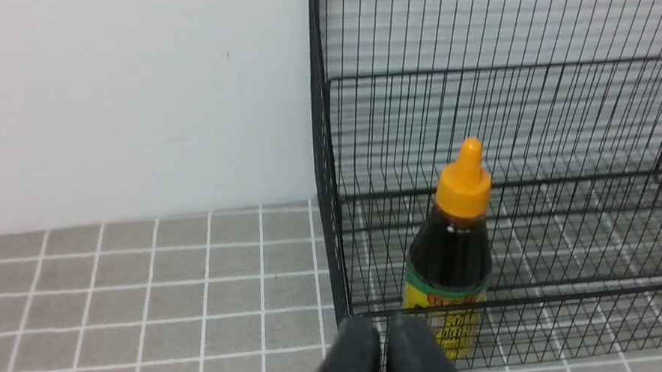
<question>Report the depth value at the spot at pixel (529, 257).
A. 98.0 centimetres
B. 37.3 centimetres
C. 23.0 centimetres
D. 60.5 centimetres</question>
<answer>D</answer>
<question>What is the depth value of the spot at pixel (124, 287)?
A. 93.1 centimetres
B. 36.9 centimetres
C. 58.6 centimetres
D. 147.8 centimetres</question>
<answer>C</answer>
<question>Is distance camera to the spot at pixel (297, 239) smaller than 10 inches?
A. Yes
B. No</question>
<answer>B</answer>
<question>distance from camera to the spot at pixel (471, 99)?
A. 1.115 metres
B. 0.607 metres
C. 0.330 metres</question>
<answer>B</answer>
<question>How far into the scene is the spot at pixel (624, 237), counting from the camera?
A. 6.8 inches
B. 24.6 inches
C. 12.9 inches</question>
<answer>B</answer>
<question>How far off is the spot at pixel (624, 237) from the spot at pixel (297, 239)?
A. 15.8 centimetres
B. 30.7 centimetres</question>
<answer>B</answer>
